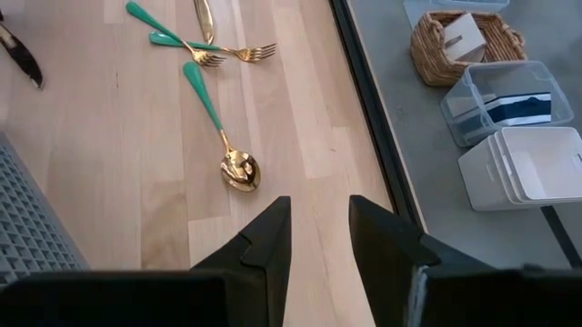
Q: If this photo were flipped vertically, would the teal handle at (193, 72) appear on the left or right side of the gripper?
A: left
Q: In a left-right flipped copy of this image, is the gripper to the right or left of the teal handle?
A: left
